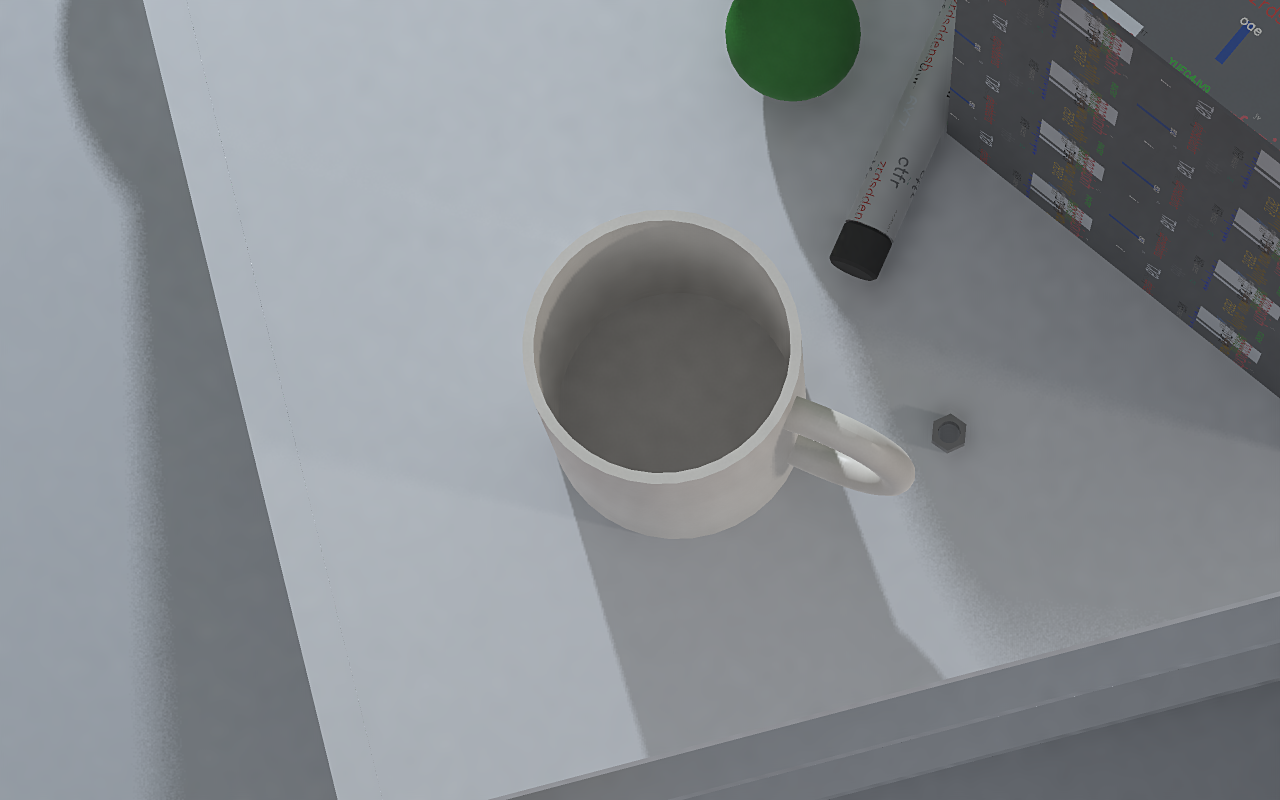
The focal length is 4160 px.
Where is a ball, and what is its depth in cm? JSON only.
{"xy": [792, 45], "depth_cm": 120.2}
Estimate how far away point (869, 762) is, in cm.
147.4
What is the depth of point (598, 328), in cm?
122.4
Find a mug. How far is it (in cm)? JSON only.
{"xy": [684, 379], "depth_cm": 122.0}
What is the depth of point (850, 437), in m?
1.13
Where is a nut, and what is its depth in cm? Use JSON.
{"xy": [954, 422], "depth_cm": 121.2}
